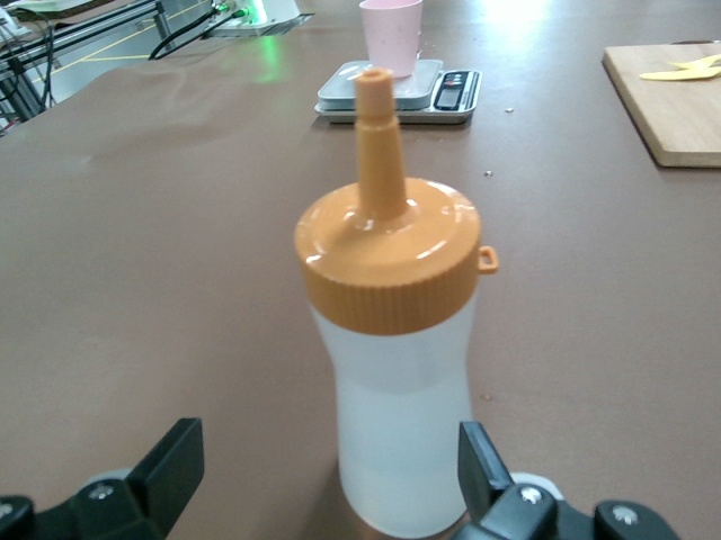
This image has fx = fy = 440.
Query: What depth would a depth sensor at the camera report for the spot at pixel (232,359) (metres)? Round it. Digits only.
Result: 0.29
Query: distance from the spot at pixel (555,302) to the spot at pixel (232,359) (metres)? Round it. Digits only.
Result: 0.22
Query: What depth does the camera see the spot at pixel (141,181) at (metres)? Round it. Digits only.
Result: 0.51
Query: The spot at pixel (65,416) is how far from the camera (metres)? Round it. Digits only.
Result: 0.27
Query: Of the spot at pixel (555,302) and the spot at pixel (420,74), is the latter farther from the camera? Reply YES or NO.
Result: YES
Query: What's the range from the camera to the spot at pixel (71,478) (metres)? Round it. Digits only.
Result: 0.24
